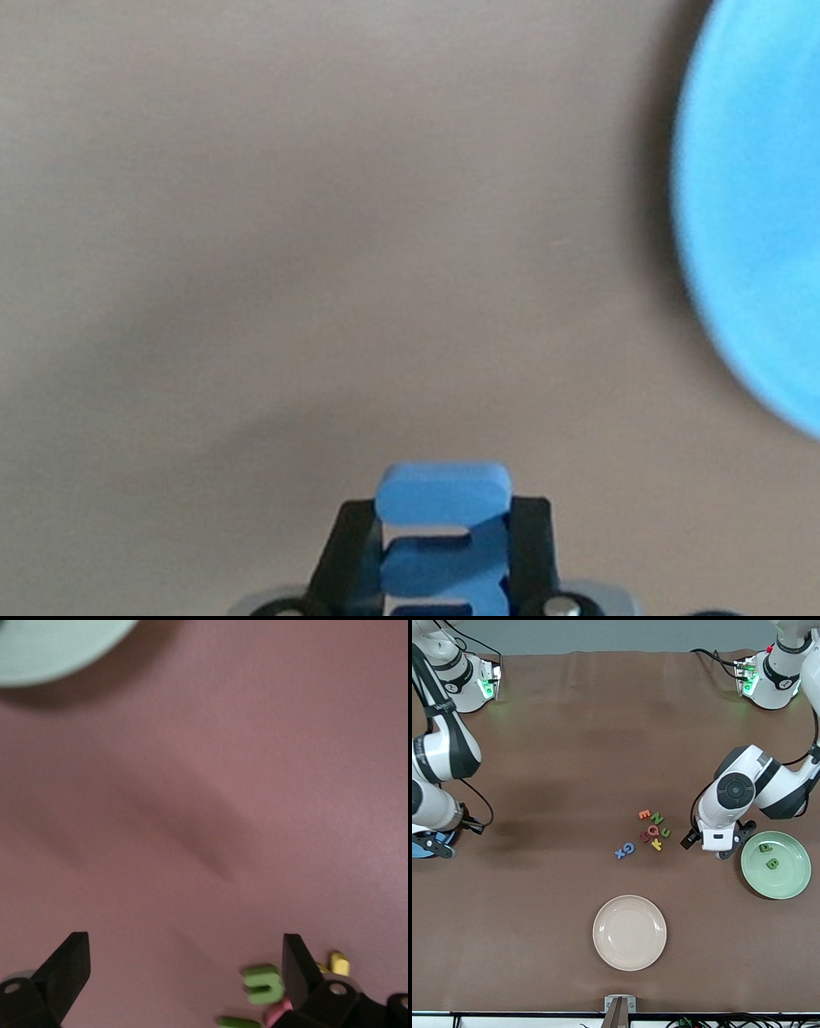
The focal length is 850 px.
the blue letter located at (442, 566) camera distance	156 millimeters
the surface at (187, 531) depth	273 millimeters
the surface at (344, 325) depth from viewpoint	253 millimeters
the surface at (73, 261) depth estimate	242 millimeters
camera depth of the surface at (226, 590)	281 millimeters
